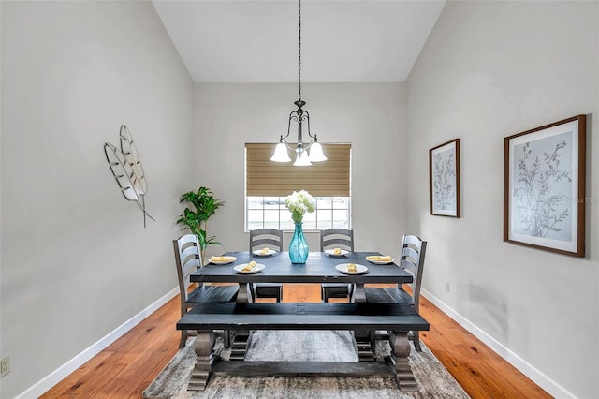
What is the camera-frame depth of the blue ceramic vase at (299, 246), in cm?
245.1
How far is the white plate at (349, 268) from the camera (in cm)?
220.7
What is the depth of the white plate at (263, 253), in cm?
276.4
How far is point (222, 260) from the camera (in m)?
2.444
